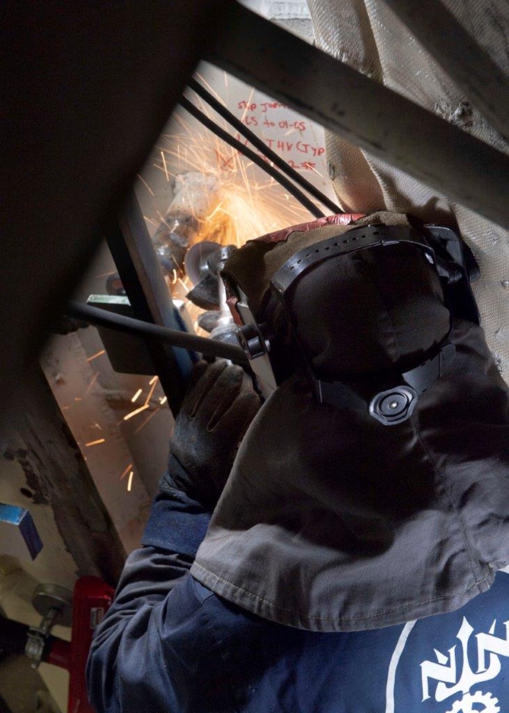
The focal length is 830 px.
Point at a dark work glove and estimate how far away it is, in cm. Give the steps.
Pixel: (210, 429)
Edge pixels: (190, 496), (229, 366)
Size in the image = √((229 - 190)² + (496 - 366)²) = 136 px
True size ≈ 17.6 cm
Distance = focal length × true size / size in the image = 830 × 17.6 / 136 = 107.4 cm
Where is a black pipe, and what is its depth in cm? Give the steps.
Pixel: (158, 333)
Edge pixels: (68, 307), (246, 357)
Size in the image = √((246 - 68)² + (357 - 307)²) = 185 px
True size ≈ 23.0 cm
Distance = focal length × true size / size in the image = 830 × 23.0 / 185 = 103.2 cm
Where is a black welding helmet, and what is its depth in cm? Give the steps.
Pixel: (354, 307)
Edge pixels: (230, 303), (478, 313)
Size in the image = √((478 - 230)² + (313 - 303)²) = 248 px
True size ≈ 23.2 cm
Distance = focal length × true size / size in the image = 830 × 23.2 / 248 = 77.6 cm
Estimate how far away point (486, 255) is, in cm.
86.6
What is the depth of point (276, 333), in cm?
83.2
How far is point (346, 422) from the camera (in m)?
0.789
